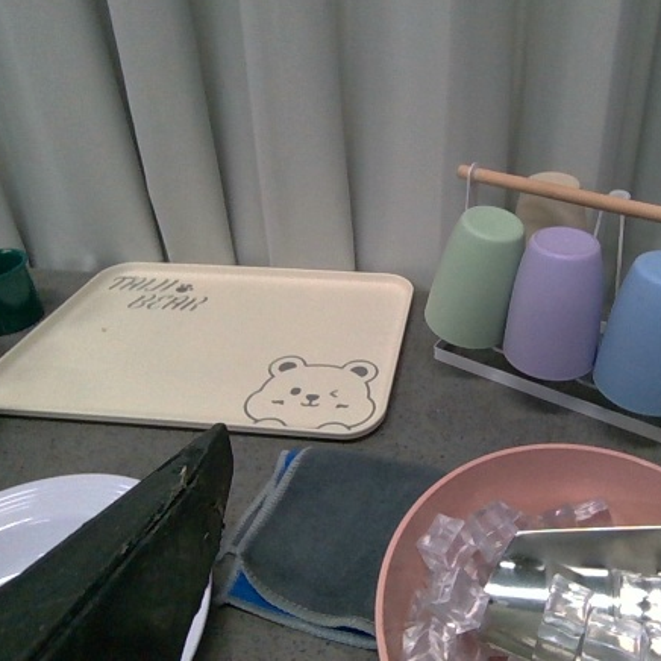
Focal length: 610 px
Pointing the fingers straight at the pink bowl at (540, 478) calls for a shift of 6.5 cm to the right and 20.1 cm down.
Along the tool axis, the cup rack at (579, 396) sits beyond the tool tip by 33.7 cm.
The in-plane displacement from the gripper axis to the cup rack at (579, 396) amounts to 13.1 cm to the right and 26.1 cm down.
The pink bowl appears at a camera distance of 36.0 cm.
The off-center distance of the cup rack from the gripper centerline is 13.1 cm to the right.
